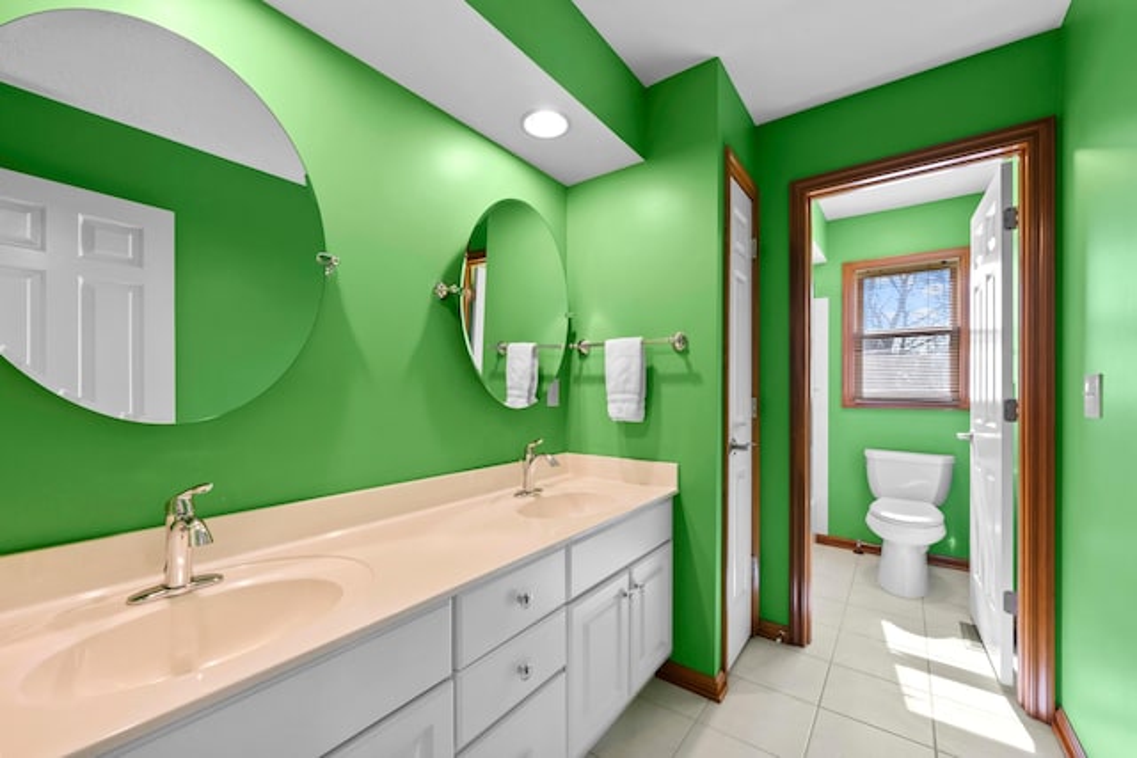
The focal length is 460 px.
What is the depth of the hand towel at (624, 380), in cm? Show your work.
Edge pixels: (626, 337), (626, 422)
Actual span: about 34.2 cm
Apparent span = 422 - 337 = 85 px
Depth = focal length * actual span / apparent span = 460 * 34.2 / 85 = 185.1 cm
